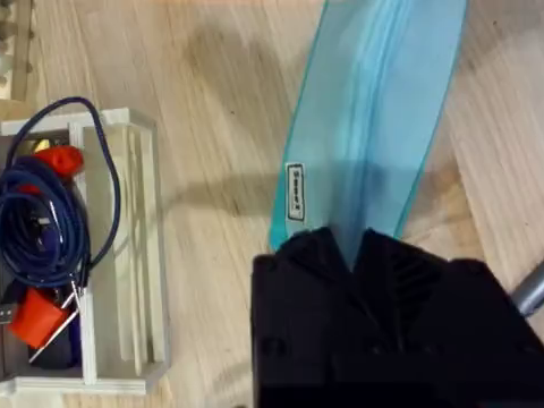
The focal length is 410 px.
Operator: Which is nearer in depth, the spot at pixel x=122, y=384 or the spot at pixel x=113, y=56?
A: the spot at pixel x=113, y=56
B: the spot at pixel x=122, y=384
Robot: B
Operator: Estimate depth: the spot at pixel x=248, y=138.
A: 288 mm
B: 113 mm
C: 180 mm
D: 71 mm
Robot: A
Operator: The spot at pixel x=45, y=308 is how far from the camera?
A: 395 mm
B: 265 mm
Robot: B
Operator: Work out how far the spot at pixel x=264, y=64 is from the camera's viewpoint.
A: 196 mm
B: 286 mm
Robot: B
Operator: Is it more than 500 mm from the camera to the spot at pixel x=113, y=40?
A: No
B: Yes
Robot: A
Operator: What's the range from the camera to the spot at pixel x=246, y=210?
A: 1145 mm
B: 288 mm
C: 574 mm
D: 144 mm
Robot: B
Operator: Compute the norm of the vector from the spot at pixel x=248, y=138 to the spot at pixel x=113, y=40.
A: 33 mm
B: 65 mm
C: 250 mm
D: 128 mm
Robot: D
